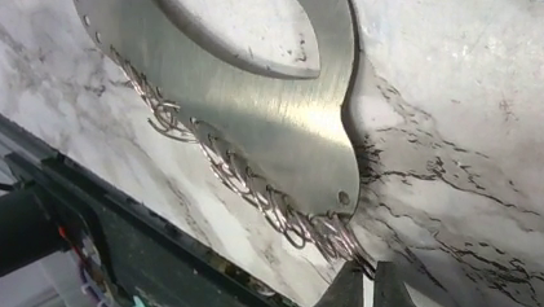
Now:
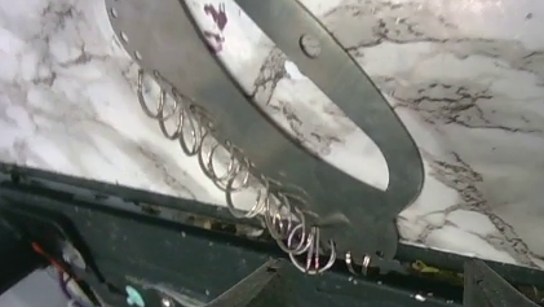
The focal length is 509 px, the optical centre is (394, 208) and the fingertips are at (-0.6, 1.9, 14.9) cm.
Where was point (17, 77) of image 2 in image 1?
[72, 78]
